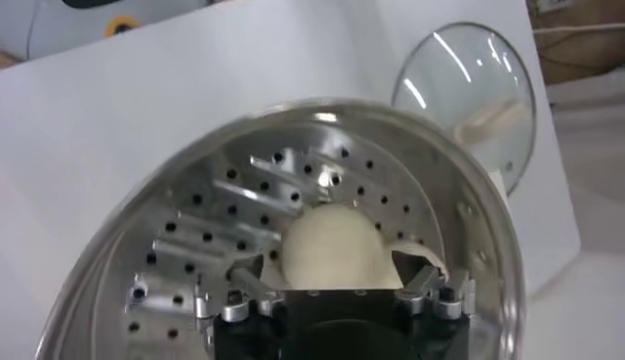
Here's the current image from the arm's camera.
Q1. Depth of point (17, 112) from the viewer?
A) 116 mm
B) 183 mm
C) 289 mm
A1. C

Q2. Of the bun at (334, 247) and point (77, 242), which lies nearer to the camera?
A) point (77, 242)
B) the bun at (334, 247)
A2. B

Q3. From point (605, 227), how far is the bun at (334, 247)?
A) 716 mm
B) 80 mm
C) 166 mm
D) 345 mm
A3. A

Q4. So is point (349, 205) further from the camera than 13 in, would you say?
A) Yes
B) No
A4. B

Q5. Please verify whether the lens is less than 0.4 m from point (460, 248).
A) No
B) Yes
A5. B

